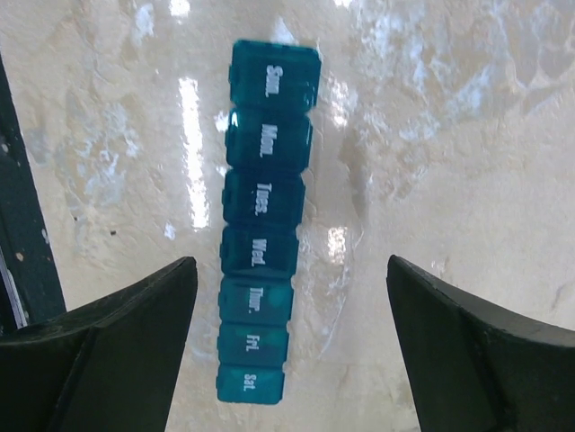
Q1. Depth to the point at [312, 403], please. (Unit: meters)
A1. about 0.25 m

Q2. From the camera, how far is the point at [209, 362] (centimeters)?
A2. about 23 cm

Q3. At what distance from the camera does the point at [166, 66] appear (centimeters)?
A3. about 18 cm

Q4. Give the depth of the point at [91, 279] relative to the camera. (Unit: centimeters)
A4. about 21 cm

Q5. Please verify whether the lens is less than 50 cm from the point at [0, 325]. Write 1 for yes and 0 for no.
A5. 1

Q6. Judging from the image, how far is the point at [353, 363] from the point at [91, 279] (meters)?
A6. about 0.17 m

